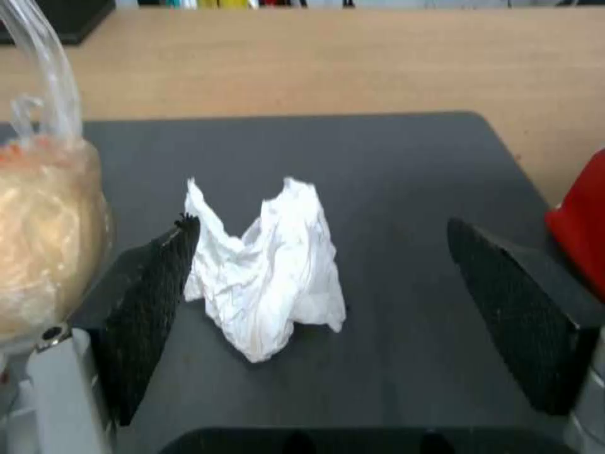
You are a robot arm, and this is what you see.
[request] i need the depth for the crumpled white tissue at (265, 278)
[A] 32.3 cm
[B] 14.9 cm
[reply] [B] 14.9 cm
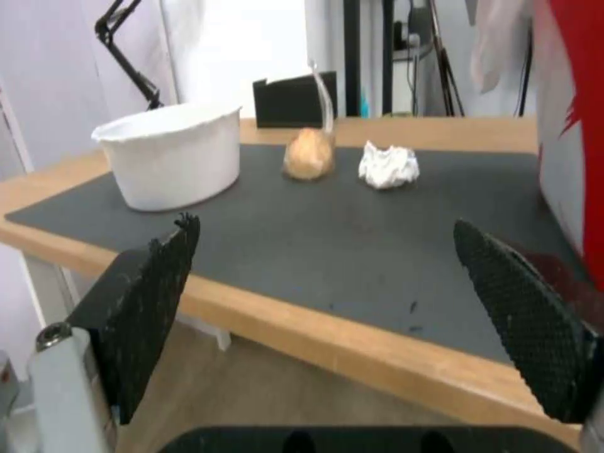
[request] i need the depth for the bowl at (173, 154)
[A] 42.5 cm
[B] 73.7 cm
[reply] [A] 42.5 cm
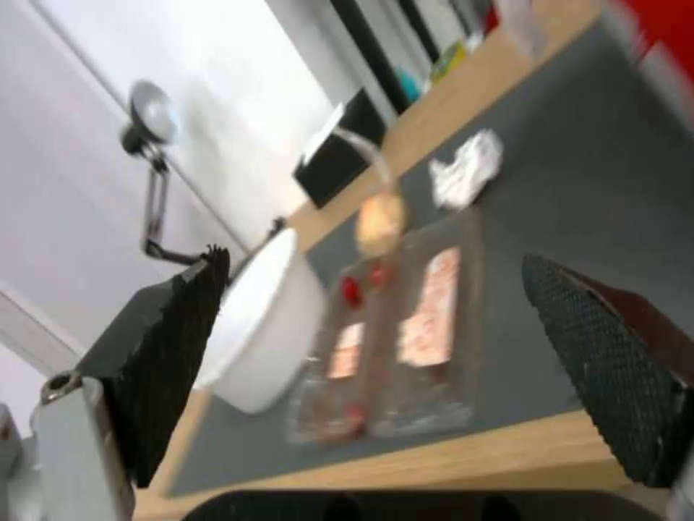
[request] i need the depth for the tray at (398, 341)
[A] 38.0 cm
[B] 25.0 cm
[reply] [A] 38.0 cm
